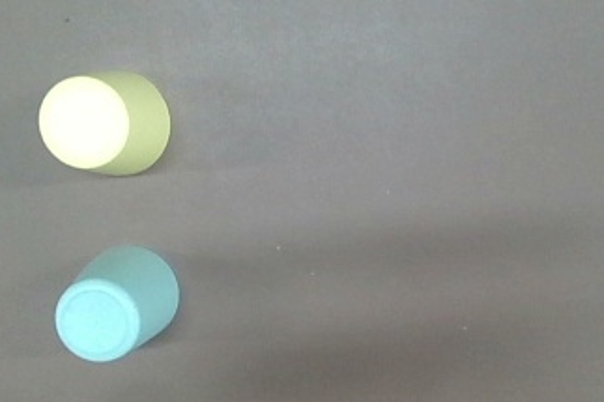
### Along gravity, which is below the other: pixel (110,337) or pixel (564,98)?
Pixel (564,98) is lower.

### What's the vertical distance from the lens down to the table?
The camera is at 540 mm.

